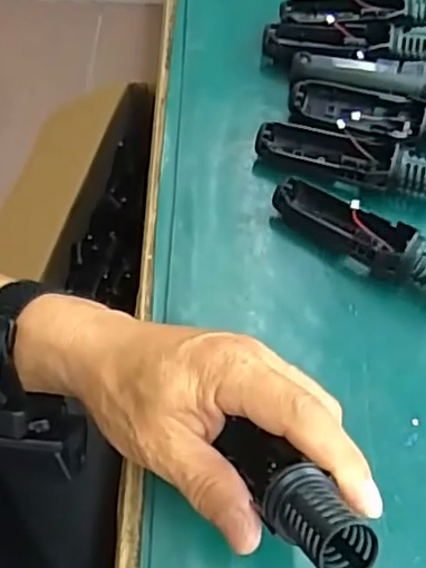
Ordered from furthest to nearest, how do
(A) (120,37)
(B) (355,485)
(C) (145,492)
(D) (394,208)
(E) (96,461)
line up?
1. (A) (120,37)
2. (E) (96,461)
3. (D) (394,208)
4. (C) (145,492)
5. (B) (355,485)

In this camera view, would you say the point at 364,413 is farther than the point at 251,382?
Yes

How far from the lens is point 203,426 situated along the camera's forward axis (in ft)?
0.968

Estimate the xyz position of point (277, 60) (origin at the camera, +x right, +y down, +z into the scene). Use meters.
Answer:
(0.045, -0.158, 0.471)

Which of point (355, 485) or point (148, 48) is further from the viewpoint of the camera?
point (148, 48)

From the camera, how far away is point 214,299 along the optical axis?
389 mm

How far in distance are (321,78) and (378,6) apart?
0.078 metres

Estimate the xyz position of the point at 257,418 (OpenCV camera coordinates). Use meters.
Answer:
(0.018, 0.056, 0.279)

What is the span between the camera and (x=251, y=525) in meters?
0.268

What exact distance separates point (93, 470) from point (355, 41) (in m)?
0.373

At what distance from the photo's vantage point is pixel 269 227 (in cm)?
41.8

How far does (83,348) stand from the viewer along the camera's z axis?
31.0 cm

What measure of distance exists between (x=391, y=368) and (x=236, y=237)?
0.394 feet

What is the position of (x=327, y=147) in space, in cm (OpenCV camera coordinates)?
(7.3, -8.7, 42.8)

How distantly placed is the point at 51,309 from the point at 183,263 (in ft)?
0.330

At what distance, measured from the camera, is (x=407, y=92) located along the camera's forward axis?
1.441 ft

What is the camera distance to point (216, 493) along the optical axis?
0.275 meters

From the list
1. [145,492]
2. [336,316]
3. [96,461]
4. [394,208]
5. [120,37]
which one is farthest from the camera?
[120,37]

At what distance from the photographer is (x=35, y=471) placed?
0.462 m

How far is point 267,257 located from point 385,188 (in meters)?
0.088

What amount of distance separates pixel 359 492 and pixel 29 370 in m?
0.167

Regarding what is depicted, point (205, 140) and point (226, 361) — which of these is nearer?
point (226, 361)

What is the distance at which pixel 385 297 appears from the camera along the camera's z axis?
1.311ft
